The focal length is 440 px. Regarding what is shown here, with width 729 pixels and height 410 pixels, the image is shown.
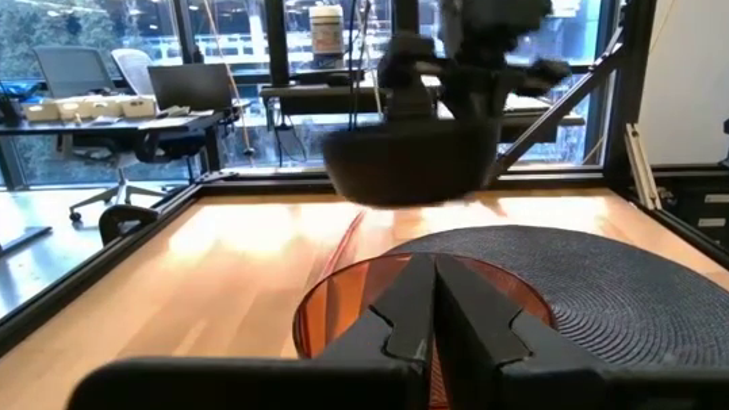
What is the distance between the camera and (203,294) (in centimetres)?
49.9

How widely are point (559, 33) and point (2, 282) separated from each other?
382.8 centimetres

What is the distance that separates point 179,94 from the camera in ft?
7.545

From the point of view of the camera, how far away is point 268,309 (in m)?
0.462

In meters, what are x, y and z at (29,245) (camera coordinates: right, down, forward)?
(-2.170, 0.262, 2.971)

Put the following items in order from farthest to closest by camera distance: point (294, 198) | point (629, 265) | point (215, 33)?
1. point (215, 33)
2. point (294, 198)
3. point (629, 265)

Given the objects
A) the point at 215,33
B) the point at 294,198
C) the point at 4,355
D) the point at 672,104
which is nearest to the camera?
the point at 4,355

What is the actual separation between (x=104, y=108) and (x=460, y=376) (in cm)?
266.8

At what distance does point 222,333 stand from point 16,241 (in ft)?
10.745

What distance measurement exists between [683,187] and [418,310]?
0.870m

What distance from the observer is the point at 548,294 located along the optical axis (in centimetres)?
43.1

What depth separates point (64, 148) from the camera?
8.996ft

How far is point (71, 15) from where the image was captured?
3.351 m

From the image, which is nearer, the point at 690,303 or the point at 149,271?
the point at 690,303

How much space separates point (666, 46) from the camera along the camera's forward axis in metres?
2.457

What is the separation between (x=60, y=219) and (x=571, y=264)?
3.703 meters

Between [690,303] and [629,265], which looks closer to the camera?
[690,303]

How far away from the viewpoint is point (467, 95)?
1.324ft

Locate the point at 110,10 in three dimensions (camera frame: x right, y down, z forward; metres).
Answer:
(-1.882, -1.447, 3.319)

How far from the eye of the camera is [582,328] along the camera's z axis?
1.243 ft

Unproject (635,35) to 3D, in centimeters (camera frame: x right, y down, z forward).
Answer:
(41.8, -26.1, 64.1)

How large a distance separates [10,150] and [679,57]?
4862mm
